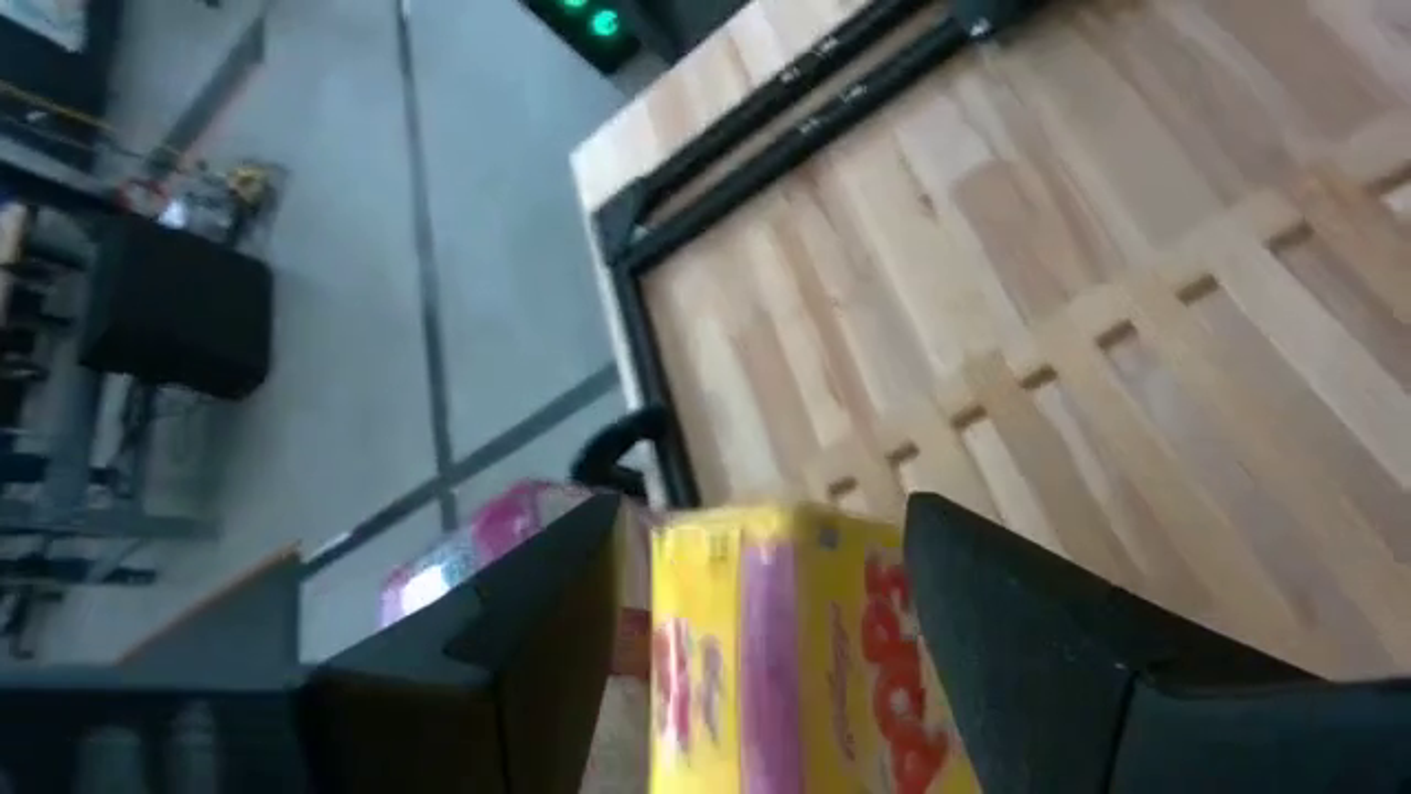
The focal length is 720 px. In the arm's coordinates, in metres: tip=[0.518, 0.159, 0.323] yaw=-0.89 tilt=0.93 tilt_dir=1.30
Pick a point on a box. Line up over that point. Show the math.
Box: pixel (770, 649)
Spot straight below the gripper: (1139, 624)
Offset right in the picture ~ -0.020 m
Offset up in the picture ~ -0.016 m
Picture right, in the arm's axes = (cos(yaw), sin(yaw)) = (cos(-0.89), sin(-0.89)) = (0.629, -0.777)
Picture up, in the arm's axes = (-sin(yaw), cos(yaw)) = (0.777, 0.629)
Move = offset right * picture right + offset up * picture up = -0.020 * (0.629, -0.777) + (-0.016) * (0.777, 0.629) = (-0.025, 0.005) m
Target = tip + move = (0.518, 0.159) + (-0.025, 0.005) = (0.493, 0.164) m
Distance to move = sqrt((-0.025)**2 + 0.005**2) = 0.025 m
Lined up already (within 0.02 m)? 0.025 >= 0.02, so no
